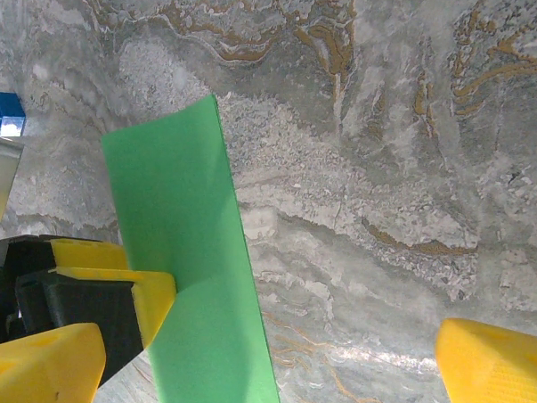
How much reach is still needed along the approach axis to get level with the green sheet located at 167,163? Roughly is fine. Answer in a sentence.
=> Looking down the gripper's axis, the fingertips are behind the green sheet located at 167,163 by 0.13 m.
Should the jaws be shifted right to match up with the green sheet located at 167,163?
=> no
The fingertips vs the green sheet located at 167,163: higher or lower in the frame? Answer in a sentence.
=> The fingertips are lower in the frame.
